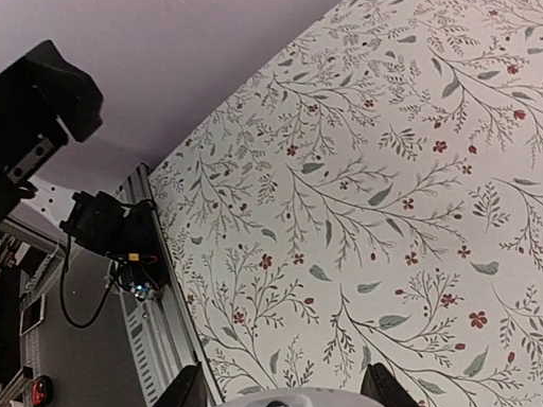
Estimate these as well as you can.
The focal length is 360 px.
Camera distance of the point at x=541, y=22, in metres? It's about 0.360 metres away.
depth of the point at x=298, y=116
(Unit: metres) 0.535 metres or so.
How far is the point at x=428, y=140 from where the picture was taken, in metres? 0.392 metres from the camera.
Can you tell how far the point at x=123, y=252 is from the camera, in metres? I'd say 0.535 metres.
Need the closer of the point at x=54, y=95 and the point at x=19, y=405 to the camera. The point at x=54, y=95 is nearer the lens.
Estimate the distance that separates the point at x=298, y=116 and the point at x=54, y=95. (Unit: metres) It comes to 0.404 metres.
What is the Euclidean distance between the point at x=123, y=252 and the point at x=541, y=22, in metres? Roughly 0.710 metres in a straight line.
